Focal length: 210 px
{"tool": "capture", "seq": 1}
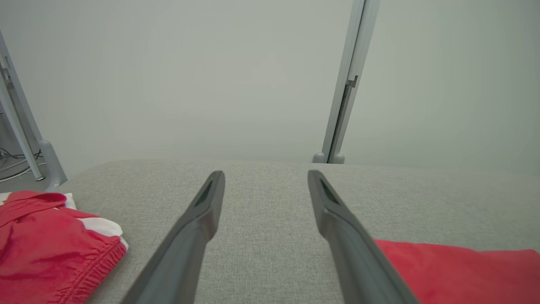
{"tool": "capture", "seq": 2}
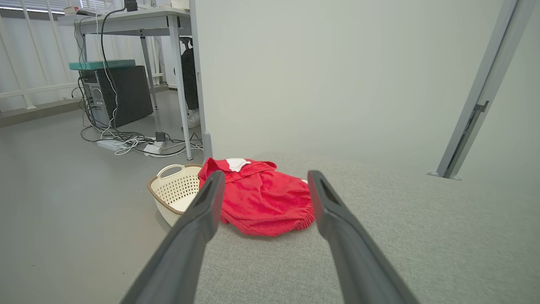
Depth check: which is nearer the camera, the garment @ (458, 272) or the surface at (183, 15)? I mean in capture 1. The garment @ (458, 272), I think.
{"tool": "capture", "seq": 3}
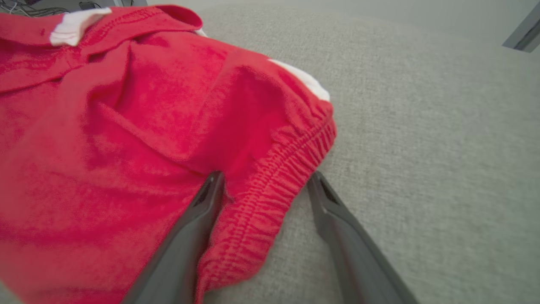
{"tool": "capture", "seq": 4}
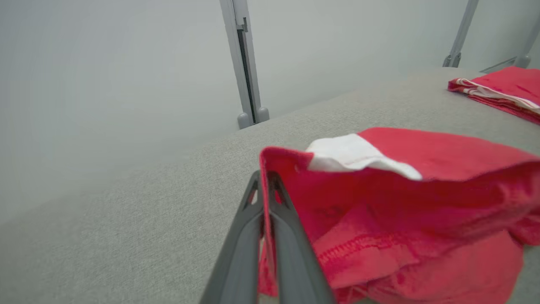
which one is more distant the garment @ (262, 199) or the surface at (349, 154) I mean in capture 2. The surface at (349, 154) is the farther one.
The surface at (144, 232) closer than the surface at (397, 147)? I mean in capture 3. Yes
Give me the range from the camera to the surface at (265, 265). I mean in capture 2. Close to 24.1 cm.
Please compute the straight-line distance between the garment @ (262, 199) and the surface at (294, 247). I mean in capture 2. They're about 7.7 cm apart.
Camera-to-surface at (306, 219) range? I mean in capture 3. 9.0 cm.
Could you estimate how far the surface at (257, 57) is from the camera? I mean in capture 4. About 64.3 cm.
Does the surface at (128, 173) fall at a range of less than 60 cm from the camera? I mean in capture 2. No
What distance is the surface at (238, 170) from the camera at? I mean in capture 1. 37.0 cm from the camera.
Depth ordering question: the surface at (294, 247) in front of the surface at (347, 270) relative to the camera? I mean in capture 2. No
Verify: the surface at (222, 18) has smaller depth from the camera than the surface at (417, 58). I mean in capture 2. No
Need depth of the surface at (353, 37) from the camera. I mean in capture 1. 60.2 cm from the camera.
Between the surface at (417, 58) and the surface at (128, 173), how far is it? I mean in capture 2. It's about 145.5 cm.
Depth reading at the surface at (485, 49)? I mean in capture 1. Roughly 60.9 cm from the viewpoint.
